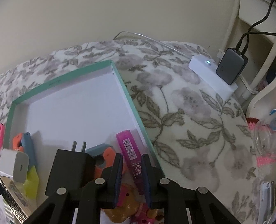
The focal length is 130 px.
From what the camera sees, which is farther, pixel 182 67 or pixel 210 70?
pixel 182 67

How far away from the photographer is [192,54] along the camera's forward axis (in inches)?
11.72

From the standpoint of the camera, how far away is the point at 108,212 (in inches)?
3.20

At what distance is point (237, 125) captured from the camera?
18.1cm

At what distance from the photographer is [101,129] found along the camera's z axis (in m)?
0.166

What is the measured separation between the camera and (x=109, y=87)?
210 millimetres

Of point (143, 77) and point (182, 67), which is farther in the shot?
point (182, 67)

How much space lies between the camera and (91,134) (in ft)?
0.532

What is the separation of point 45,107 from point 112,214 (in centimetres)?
20.6

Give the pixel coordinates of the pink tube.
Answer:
(131, 154)

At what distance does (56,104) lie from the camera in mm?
189

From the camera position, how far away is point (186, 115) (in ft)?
0.611

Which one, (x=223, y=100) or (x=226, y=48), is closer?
(x=223, y=100)

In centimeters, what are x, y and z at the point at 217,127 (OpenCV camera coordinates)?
(13.0, 2.3, 17.6)

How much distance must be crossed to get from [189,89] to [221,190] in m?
0.177

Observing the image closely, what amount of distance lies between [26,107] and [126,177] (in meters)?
0.243

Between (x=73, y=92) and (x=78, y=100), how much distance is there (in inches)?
1.02

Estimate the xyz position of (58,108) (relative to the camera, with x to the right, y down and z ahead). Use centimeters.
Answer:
(-13.5, -0.8, 18.5)
